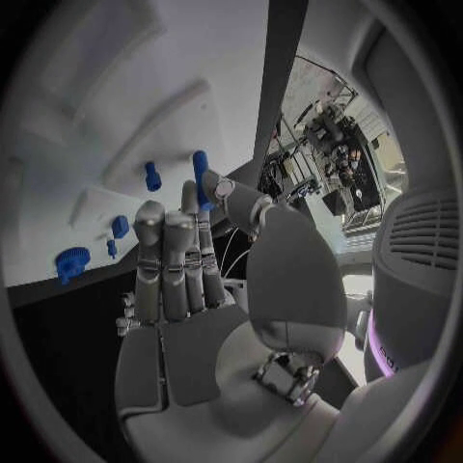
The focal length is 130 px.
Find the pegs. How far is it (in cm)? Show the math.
Position in the image: (153, 176)
Edges: (149, 161), (155, 191)
Size in pixels = sqrt((155 - 149)^2 + (191 - 161)^2) = 31 px
Real size ≈ 2.4 cm
Depth = focal length * real size / size in pixels = 130 * 2.4 / 31 = 10.1 cm
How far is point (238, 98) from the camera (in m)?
0.10
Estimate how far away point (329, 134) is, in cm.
156.2
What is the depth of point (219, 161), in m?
0.18
